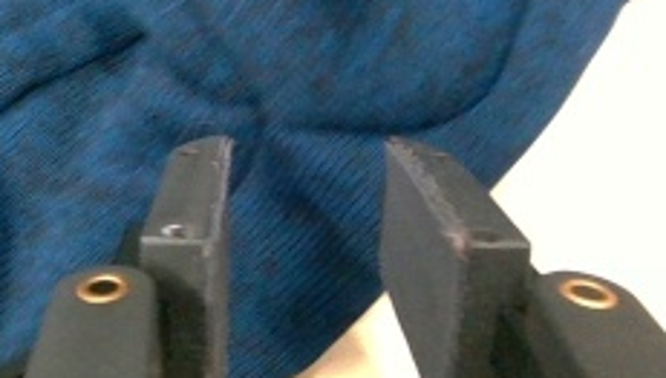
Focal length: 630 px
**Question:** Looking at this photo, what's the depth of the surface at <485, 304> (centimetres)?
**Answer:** 7.4 centimeters

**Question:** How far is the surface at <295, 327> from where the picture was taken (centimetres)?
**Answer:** 11.0 centimeters

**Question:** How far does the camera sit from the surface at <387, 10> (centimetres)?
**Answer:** 11.6 centimeters

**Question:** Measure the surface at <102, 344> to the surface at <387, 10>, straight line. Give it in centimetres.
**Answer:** 8.2 centimeters

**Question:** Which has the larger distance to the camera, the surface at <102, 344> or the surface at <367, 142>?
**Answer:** the surface at <367, 142>

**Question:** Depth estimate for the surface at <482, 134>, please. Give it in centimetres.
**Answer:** 10.9 centimeters

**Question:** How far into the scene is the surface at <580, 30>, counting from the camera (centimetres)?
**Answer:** 11.7 centimeters

